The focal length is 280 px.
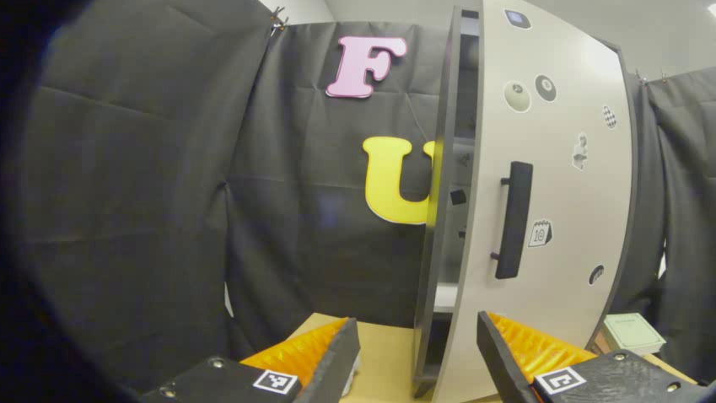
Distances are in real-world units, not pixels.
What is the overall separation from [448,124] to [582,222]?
30.0 centimetres

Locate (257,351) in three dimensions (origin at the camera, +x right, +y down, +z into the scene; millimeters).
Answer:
(-532, 815, 1050)

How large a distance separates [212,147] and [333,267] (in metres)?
0.685

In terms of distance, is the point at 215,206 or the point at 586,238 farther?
the point at 215,206

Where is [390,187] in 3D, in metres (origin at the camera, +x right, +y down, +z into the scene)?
(0.110, -0.054, 0.923)

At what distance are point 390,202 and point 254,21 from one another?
116.5 centimetres

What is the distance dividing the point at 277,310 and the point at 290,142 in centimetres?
77.2

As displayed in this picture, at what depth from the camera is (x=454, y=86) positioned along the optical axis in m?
0.412

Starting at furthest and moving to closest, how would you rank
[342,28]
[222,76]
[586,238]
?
[342,28] → [222,76] → [586,238]

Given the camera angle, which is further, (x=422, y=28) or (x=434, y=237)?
(x=422, y=28)

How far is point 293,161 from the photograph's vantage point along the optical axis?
0.996 meters

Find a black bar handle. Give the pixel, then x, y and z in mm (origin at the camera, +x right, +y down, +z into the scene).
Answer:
(516, 221), at (196, 31, 293)

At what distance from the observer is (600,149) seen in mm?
311

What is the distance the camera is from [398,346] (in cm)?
79.1

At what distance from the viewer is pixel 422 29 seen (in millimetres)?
960

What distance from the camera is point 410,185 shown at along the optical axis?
910 mm

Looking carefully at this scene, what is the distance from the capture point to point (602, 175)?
1.035ft

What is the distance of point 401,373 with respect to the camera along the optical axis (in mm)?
636
